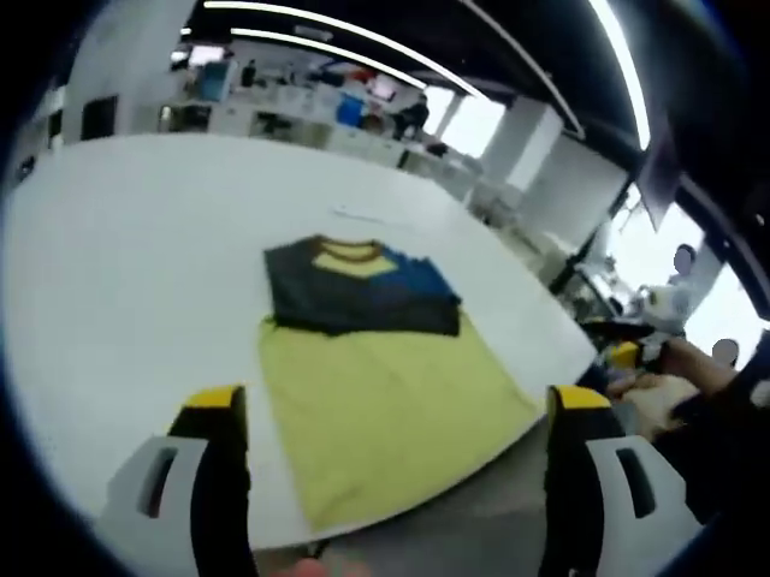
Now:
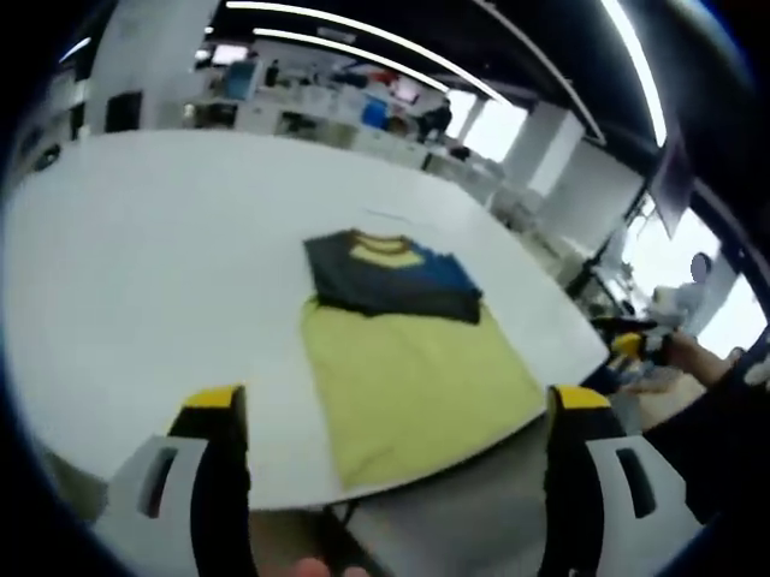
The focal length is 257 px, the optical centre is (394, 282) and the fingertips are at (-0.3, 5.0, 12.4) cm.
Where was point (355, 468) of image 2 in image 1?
[324, 506]
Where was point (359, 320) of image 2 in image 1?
[322, 340]
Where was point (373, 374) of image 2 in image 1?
[339, 402]
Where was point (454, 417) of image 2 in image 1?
[432, 444]
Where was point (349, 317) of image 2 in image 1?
[311, 338]
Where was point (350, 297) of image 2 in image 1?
[312, 315]
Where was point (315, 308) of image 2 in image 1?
[273, 329]
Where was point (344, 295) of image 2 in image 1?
[305, 312]
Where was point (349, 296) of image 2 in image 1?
[311, 313]
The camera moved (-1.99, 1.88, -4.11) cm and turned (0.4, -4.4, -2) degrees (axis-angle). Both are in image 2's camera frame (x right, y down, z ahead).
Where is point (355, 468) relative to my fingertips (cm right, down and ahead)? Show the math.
In image 1: (324, 506)
Lens distortion: too large to triangulate
Depth by eye: about 20.0 cm
Right of the camera: about -3.8 cm
Down from the camera: about 18.3 cm
Offset = (right, down, depth) - fingertips = (-3.8, 18.3, 20.0) - (-0.3, 5.0, 12.4) = (-3.5, 13.3, 7.6) cm
Is that point where the fingertips would close? no
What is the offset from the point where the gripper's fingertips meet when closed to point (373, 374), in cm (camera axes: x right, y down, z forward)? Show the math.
In image 1: (339, 402)
Lens distortion: too large to triangulate
Depth by eye: about 29.7 cm
Right of the camera: about -2.5 cm
Down from the camera: about 11.3 cm
Offset = (right, down, depth) - fingertips = (-2.5, 11.3, 29.7) - (-0.3, 5.0, 12.4) = (-2.2, 6.3, 17.3) cm
Is that point where the fingertips would close? no
